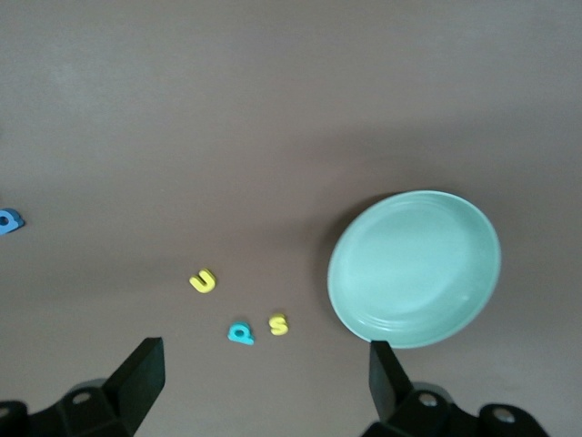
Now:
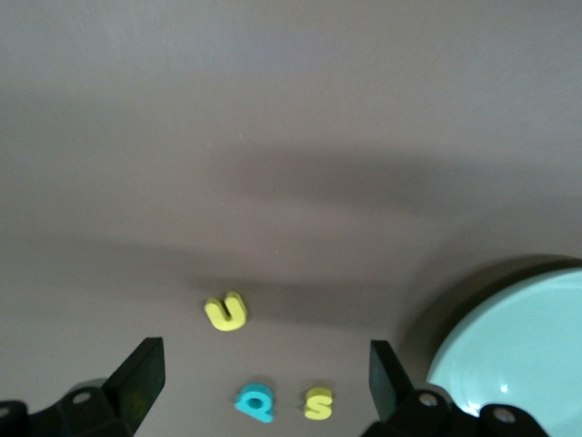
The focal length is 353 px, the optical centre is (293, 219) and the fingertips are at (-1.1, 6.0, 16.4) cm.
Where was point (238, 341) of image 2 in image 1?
[217, 296]
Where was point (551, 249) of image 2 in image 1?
[386, 190]
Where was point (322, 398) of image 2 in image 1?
[279, 319]
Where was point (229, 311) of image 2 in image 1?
[204, 280]
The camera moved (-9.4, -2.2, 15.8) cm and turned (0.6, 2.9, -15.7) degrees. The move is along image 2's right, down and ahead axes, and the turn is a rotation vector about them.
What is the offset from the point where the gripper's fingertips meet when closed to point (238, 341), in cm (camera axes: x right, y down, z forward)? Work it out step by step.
Same point in image 1: (217, 296)
Lens distortion: small
Corrected for the turn = (217, 296) rotated by (-0.6, -2.9, 15.7) degrees = (179, 275)
Shift in y = 275 - 341 = -66 px
Pixels from centre = 275 - 219 = 56 px
Depth = (focal length * move down - pixels from centre * move ahead) / shift = (353 * (-2.2) - 56 * 15.8) / (-66) = (-776.6 - 884.8) / (-66) = -1661.4 / (-66) = 25.2 cm
Right of the camera = (x - centre x) * depth / focal length = (238 - 293) * 25.2 / 353 = -3.9 cm
Down from the camera = (y - centre y) * depth / focal length = (341 - 219) * 25.2 / 353 = 8.7 cm
Offset = (right, down, depth) - fingertips = (-3.9, 8.7, 25.2) - (-1.1, 6.0, 16.4) = (-2.8, 2.7, 8.8) cm
Between the fingers? no
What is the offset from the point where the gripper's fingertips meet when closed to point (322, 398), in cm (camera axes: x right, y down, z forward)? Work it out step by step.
Same point in image 1: (279, 319)
Lens distortion: small
Corrected for the turn = (279, 319) rotated by (-0.6, -2.9, 15.7) degrees = (234, 313)
Shift in x = 234 - 322 = -88 px
Pixels from centre = 234 - 293 = -59 px
Depth = (focal length * move right - pixels from centre * move ahead) / shift = (353 * (-9.4) - (-59) * 15.8) / (-88) = (-3318.2 - (-932.2)) / (-88) = -2386 / (-88) = 27.1 cm
Right of the camera = (x - centre x) * depth / focal length = (322 - 293) * 27.1 / 353 = 2.2 cm
Down from the camera = (y - centre y) * depth / focal length = (398 - 219) * 27.1 / 353 = 13.7 cm
Offset = (right, down, depth) - fingertips = (2.2, 13.7, 27.1) - (-1.1, 6.0, 16.4) = (3.3, 7.7, 10.7) cm
Between the fingers? no
